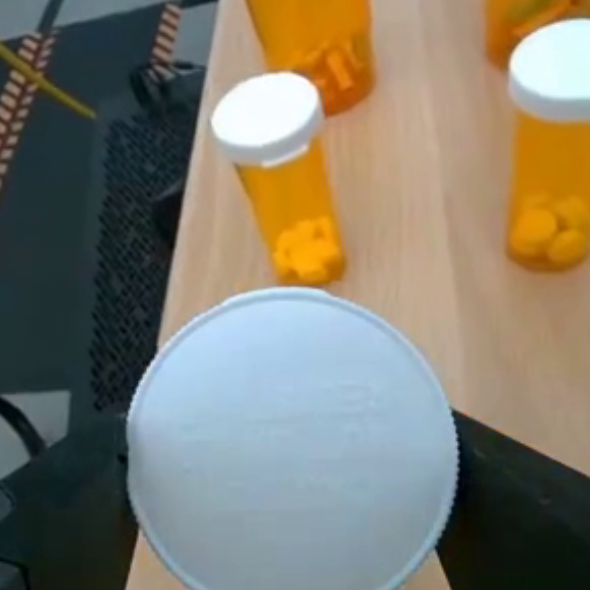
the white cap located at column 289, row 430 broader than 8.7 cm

No

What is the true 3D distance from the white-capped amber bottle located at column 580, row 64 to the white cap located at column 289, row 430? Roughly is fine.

11 cm

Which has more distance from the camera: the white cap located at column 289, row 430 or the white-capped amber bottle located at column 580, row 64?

The white-capped amber bottle

